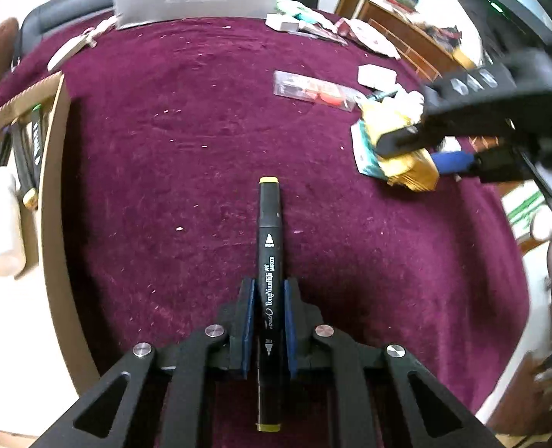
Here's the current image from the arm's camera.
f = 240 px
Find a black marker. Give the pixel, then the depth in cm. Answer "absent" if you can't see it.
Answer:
(270, 259), 12 cm
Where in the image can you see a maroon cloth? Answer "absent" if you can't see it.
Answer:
(189, 128)
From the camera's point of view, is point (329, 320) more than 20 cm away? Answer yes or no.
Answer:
No.
